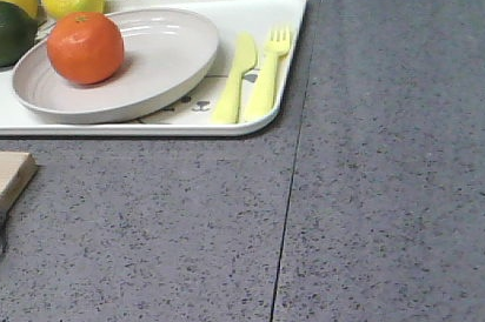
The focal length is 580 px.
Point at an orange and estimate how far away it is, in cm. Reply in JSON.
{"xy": [85, 41], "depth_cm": 52.2}
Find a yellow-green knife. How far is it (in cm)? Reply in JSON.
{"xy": [245, 59], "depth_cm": 54.9}
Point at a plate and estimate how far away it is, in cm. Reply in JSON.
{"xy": [168, 41], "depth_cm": 61.2}
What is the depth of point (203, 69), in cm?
50.7
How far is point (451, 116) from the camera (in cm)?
44.2
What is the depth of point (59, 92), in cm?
56.5
